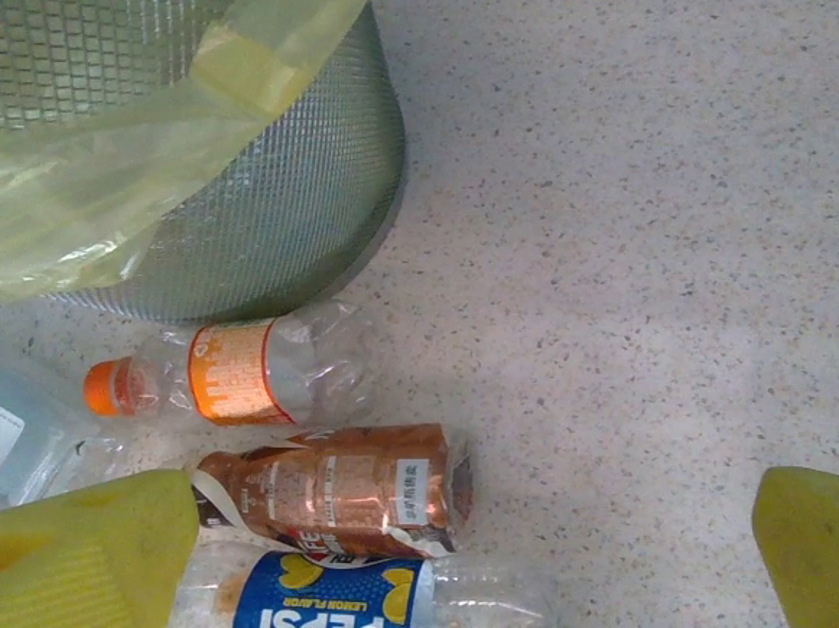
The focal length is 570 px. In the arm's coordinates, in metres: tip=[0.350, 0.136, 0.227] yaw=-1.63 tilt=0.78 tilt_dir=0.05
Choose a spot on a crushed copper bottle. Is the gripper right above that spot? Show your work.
Crushed copper bottle: pixel (340, 491)
Going straight down, the gripper lands at: (512, 478)
Offset right in the picture ≈ -0.074 m
Offset up in the picture ≈ -0.004 m
Picture right, in the arm's axes = (cos(yaw), sin(yaw)) = (cos(-1.63), sin(-1.63)) = (-0.059, -0.998)
Picture up, in the arm's axes = (-sin(yaw), cos(yaw)) = (0.998, -0.059)
Move = offset right × picture right + offset up × picture up = -0.074 × (-0.059, -0.998) + (-0.004) × (0.998, -0.059) = (0.000, 0.074) m
Target = tip + move = (0.350, 0.136) + (0.000, 0.074) = (0.350, 0.210) m
Length of the move = √(0.000² + 0.074²) = 0.074 m
Lined up (within 0.02 m)? 0.074 ≥ 0.02, so no
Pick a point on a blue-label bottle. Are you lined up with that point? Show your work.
Blue-label bottle: pixel (340, 599)
Going straight down, the gripper lands at: (512, 478)
Offset right in the picture ≈ -0.072 m
Offset up in the picture ≈ -0.048 m
Picture right, in the arm's axes = (cos(yaw), sin(yaw)) = (cos(-1.63), sin(-1.63)) = (-0.059, -0.998)
Picture up, in the arm's axes = (-sin(yaw), cos(yaw)) = (0.998, -0.059)
Move = offset right × picture right + offset up × picture up = -0.072 × (-0.059, -0.998) + (-0.048) × (0.998, -0.059) = (-0.044, 0.075) m
Target = tip + move = (0.350, 0.136) + (-0.044, 0.075) = (0.306, 0.211) m
Length of the move = √((-0.044)² + 0.075²) = 0.087 m
Lined up (within 0.02 m)? 0.087 ≥ 0.02, so no
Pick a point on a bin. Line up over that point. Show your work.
Bin: pixel (275, 210)
Going straight down, the gripper lands at: (512, 478)
Offset right in the picture ≈ -0.087 m
Offset up in the picture ≈ 0.103 m
Picture right, in the arm's axes = (cos(yaw), sin(yaw)) = (cos(-1.63), sin(-1.63)) = (-0.059, -0.998)
Picture up, in the arm's axes = (-sin(yaw), cos(yaw)) = (0.998, -0.059)
Move = offset right × picture right + offset up × picture up = -0.087 × (-0.059, -0.998) + 0.103 × (0.998, -0.059) = (0.108, 0.081) m
Target = tip + move = (0.350, 0.136) + (0.108, 0.081) = (0.458, 0.217) m
Length of the move = √(0.108² + 0.081²) = 0.135 m
Already lined up (within 0.02 m)? 0.135 ≥ 0.02, so no
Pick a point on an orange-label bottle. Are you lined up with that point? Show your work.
Orange-label bottle: pixel (246, 368)
Going straight down, the gripper lands at: (512, 478)
Offset right in the picture ≈ -0.122 m
Offset up in the picture ≈ 0.050 m
Picture right, in the arm's axes = (cos(yaw), sin(yaw)) = (cos(-1.63), sin(-1.63)) = (-0.059, -0.998)
Picture up, in the arm's axes = (-sin(yaw), cos(yaw)) = (0.998, -0.059)
Move = offset right × picture right + offset up × picture up = -0.122 × (-0.059, -0.998) + 0.050 × (0.998, -0.059) = (0.057, 0.119) m
Target = tip + move = (0.350, 0.136) + (0.057, 0.119) = (0.407, 0.255) m
Length of the move = √(0.057² + 0.119²) = 0.132 m
Lined up (within 0.02 m)? 0.132 ≥ 0.02, so no
